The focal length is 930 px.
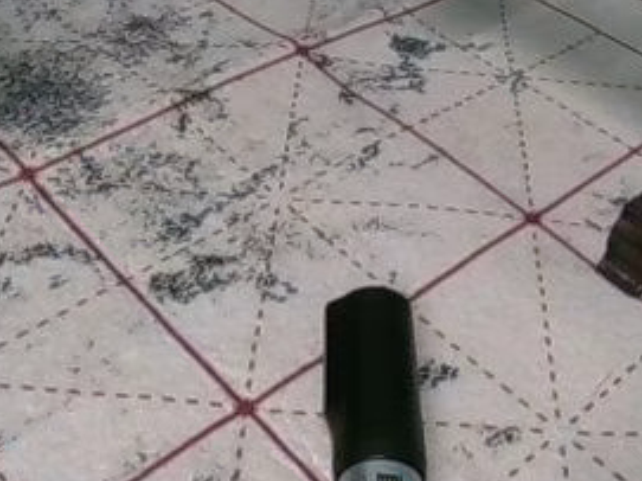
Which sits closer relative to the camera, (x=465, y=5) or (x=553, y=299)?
(x=553, y=299)

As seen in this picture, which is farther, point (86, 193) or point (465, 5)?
point (465, 5)

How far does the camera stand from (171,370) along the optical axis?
0.22 meters

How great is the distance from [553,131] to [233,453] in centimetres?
14.8

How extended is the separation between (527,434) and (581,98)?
0.444ft

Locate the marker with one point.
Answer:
(370, 437)

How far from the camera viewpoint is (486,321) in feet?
0.76

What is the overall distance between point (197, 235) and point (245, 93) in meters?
0.07

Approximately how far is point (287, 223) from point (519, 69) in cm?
10.9

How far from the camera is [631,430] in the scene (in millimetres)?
208

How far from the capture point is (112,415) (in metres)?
0.21

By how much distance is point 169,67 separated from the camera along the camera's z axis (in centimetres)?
30.4

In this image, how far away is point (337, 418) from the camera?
0.19 m

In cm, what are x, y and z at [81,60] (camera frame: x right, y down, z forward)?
(-7.8, -5.9, 30.6)

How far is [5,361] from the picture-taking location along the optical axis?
8.54 inches

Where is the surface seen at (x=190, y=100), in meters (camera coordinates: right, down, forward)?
(-0.040, -0.044, 0.291)

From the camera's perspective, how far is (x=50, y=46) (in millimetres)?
311

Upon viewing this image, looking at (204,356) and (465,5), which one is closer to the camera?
(204,356)
